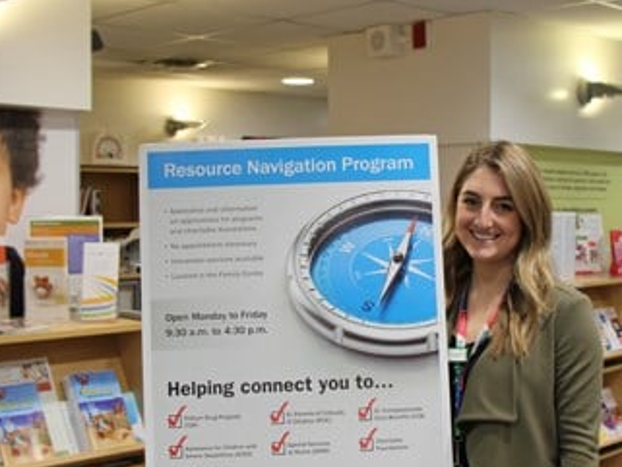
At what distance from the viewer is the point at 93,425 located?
293 cm

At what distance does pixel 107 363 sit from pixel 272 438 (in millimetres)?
1299

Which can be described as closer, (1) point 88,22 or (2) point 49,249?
(2) point 49,249

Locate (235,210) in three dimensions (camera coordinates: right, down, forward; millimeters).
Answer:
(-156, -48, 2020)

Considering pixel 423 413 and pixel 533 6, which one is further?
pixel 533 6

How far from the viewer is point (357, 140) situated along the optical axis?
2038 mm

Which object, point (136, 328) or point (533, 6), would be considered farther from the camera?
point (533, 6)

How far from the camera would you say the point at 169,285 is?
2012mm

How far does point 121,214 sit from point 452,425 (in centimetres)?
624

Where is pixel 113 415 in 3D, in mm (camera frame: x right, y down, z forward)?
(-602, 557, 2983)

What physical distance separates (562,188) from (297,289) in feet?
13.4

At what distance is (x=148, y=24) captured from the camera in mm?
5645

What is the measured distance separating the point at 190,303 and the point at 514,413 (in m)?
0.70

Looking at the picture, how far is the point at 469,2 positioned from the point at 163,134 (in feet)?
13.1

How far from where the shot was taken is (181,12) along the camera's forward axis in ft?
17.3

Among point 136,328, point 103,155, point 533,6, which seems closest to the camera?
point 136,328

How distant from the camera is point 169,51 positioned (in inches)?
261

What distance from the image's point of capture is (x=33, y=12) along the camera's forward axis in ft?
11.3

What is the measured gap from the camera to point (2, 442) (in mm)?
2770

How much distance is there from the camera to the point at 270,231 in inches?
79.0

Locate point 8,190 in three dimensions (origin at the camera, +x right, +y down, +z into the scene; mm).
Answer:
(-1066, -150, 3487)

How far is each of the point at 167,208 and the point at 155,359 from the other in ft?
1.03

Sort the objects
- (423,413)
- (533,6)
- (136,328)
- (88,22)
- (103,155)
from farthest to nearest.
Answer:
(103,155) > (533,6) > (88,22) > (136,328) > (423,413)
